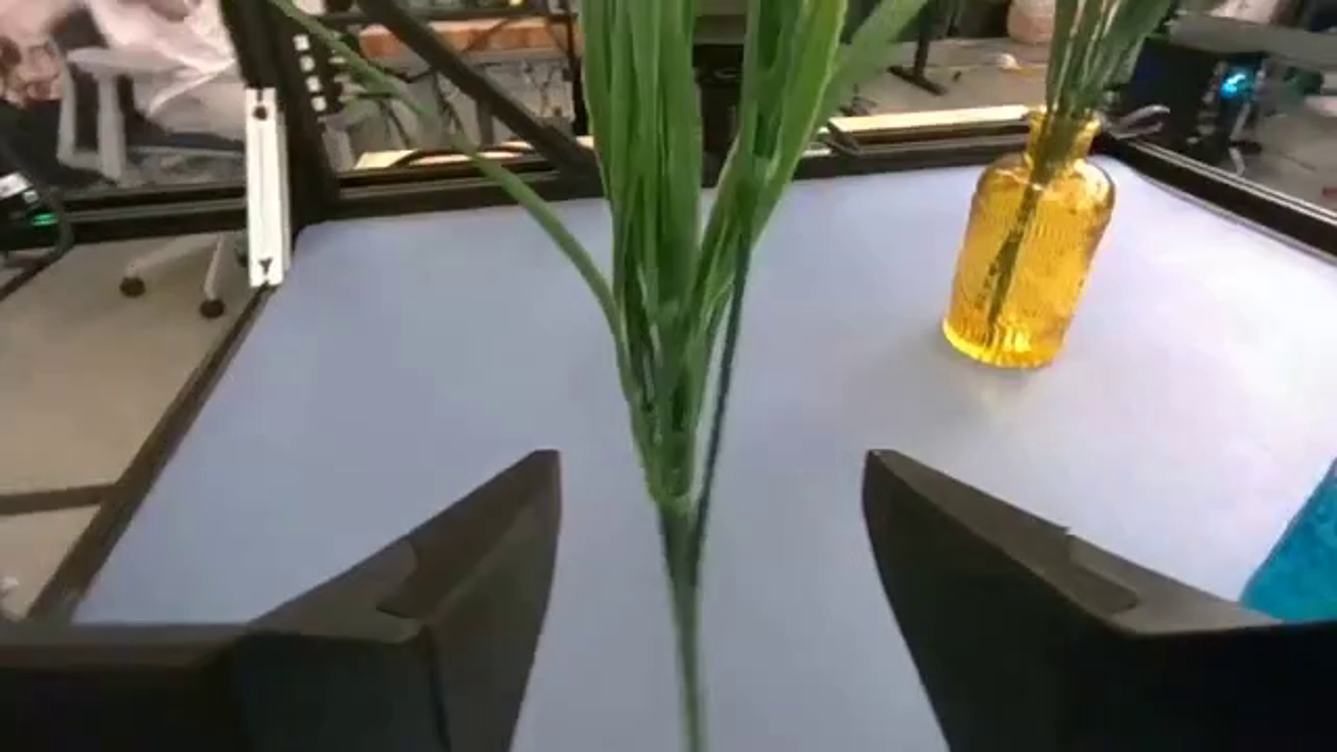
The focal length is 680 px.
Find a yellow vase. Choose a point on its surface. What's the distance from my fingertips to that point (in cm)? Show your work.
Where the fingertips would meet: pixel (734, 490), depth ≈ 10.9 cm
Yellow vase: pixel (1037, 220), depth ≈ 33.6 cm
Ahead = object depth − fingertip depth = 33.6 − 10.9 = 22.7 cm
Right of the fingertips ≈ 17.2 cm
Down from the fingertips ≈ -9.5 cm
Straight-line distance = √(ahead² + right² + down²) = √(22.7² + 17.2² + (-9.5)²) = 30.0 cm
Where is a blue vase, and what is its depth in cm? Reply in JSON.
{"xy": [1292, 583], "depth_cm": 19.2}
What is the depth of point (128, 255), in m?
2.34
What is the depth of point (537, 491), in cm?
9.0
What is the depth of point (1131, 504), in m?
0.29
